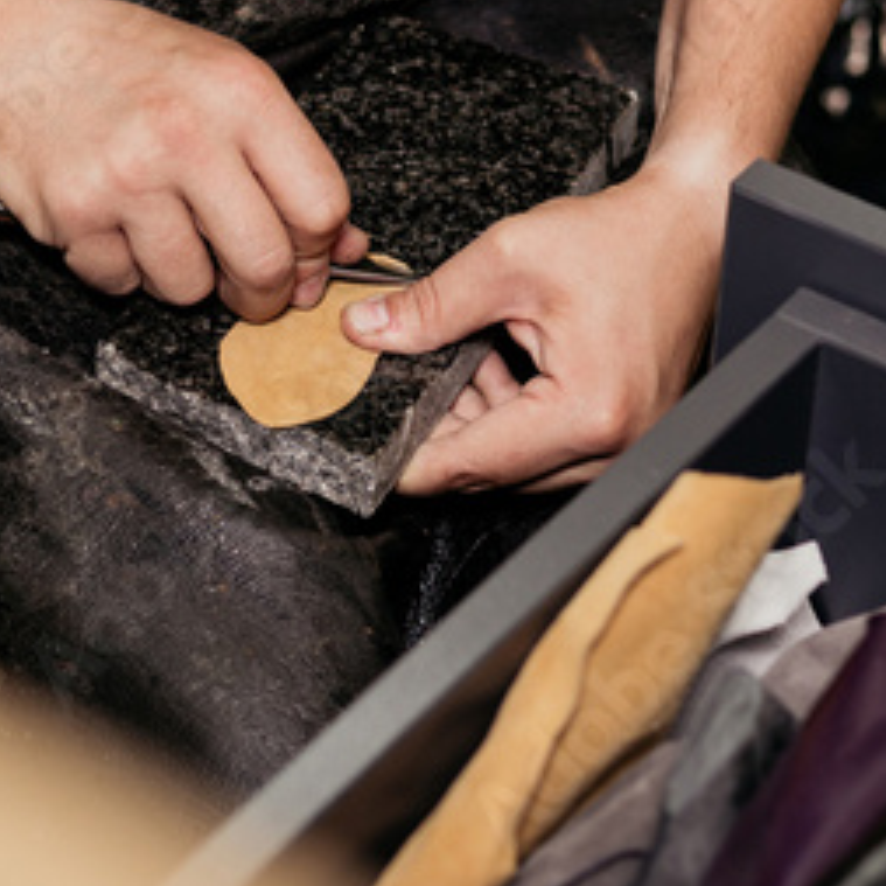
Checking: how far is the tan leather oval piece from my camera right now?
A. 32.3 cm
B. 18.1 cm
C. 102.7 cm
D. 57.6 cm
C.
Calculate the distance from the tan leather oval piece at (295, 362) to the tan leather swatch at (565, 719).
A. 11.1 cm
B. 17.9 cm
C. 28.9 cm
C.
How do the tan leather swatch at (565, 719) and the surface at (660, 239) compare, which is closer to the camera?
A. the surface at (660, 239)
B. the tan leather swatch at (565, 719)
B.
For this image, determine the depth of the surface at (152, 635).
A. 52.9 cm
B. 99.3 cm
B.
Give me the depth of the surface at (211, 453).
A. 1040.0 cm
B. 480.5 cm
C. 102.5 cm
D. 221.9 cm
C.
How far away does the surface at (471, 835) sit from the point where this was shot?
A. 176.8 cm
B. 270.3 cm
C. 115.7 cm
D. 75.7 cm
D.
